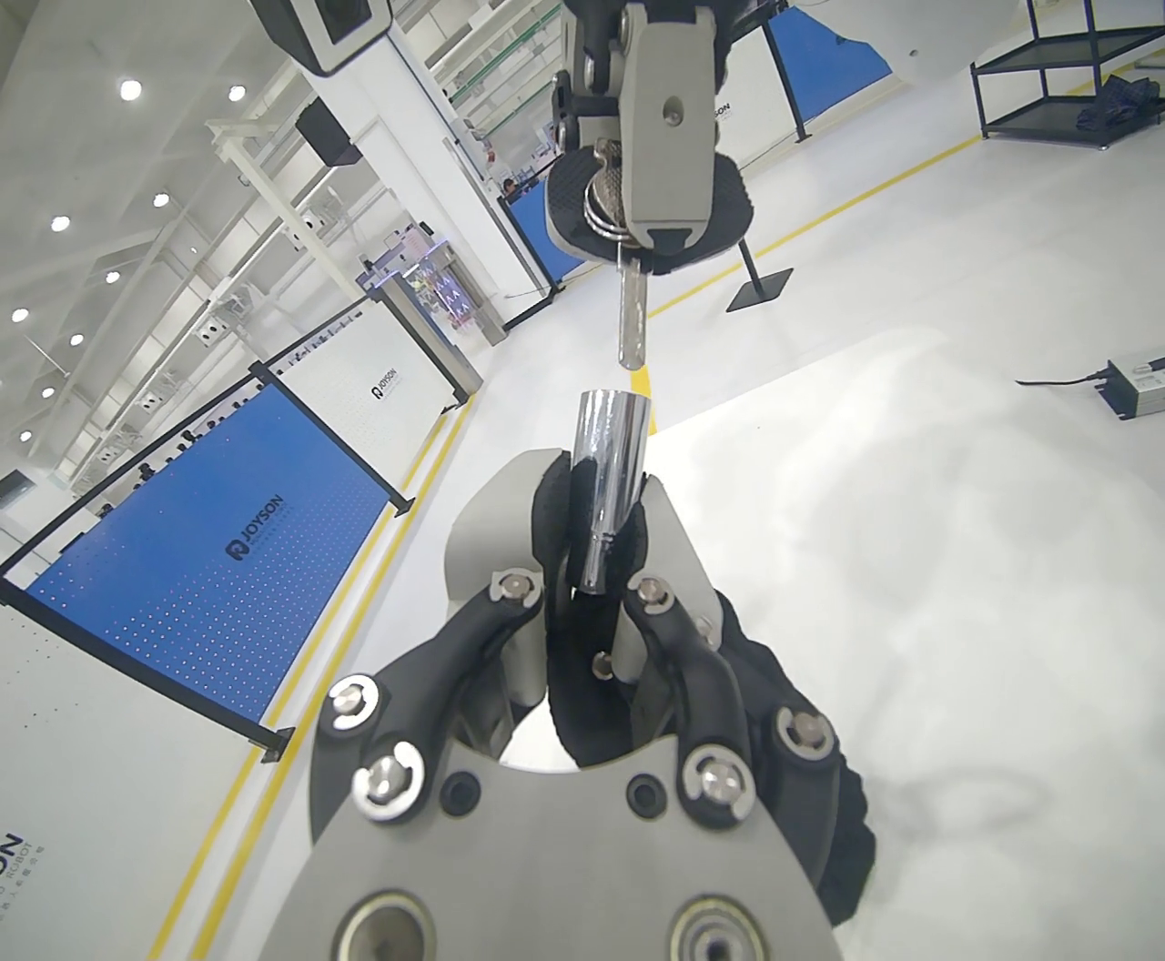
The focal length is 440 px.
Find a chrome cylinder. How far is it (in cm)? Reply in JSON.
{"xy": [612, 419], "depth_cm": 10.5}
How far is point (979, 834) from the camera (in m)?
0.20
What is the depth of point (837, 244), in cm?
212.9
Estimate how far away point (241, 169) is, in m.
4.55
